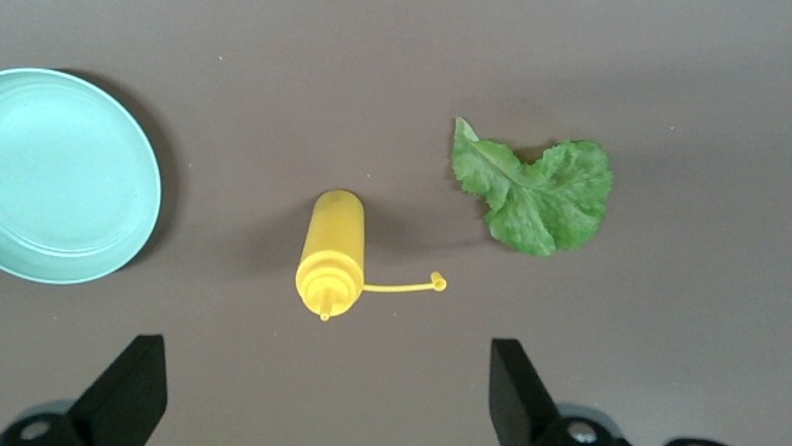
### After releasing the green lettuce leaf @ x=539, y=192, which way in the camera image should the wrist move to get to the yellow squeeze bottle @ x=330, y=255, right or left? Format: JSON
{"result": "left"}

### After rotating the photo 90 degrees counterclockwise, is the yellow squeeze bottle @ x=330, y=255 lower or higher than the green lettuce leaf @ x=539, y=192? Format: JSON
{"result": "lower"}

